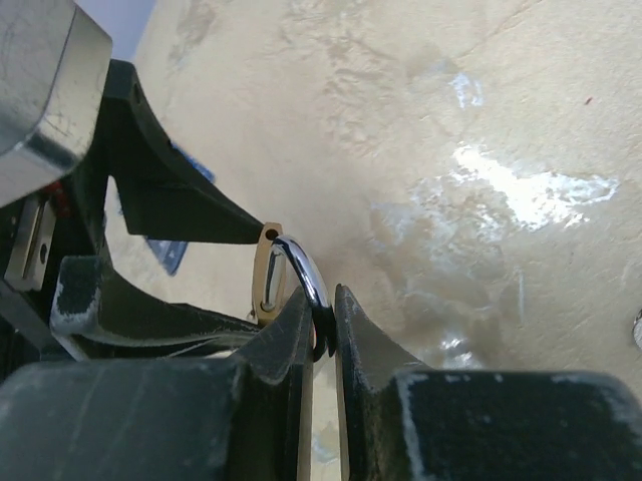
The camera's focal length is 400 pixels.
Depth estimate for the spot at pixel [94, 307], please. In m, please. 0.10 m
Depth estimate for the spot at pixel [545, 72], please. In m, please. 0.18 m
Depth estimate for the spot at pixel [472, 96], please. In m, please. 0.20 m
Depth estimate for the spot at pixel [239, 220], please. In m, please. 0.21 m
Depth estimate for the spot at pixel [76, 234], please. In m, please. 0.14 m
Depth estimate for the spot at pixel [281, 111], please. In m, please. 0.30 m
